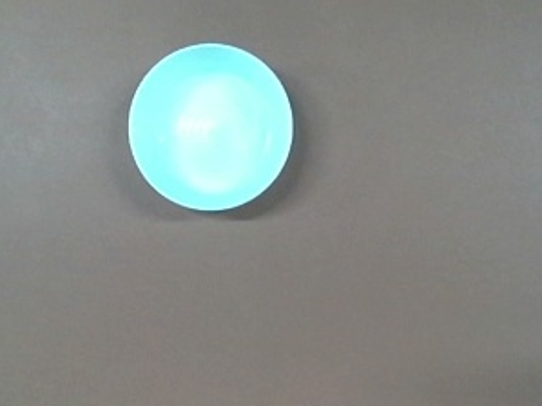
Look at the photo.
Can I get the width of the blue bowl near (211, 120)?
4.7 in
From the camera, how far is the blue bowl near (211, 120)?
21.4 in
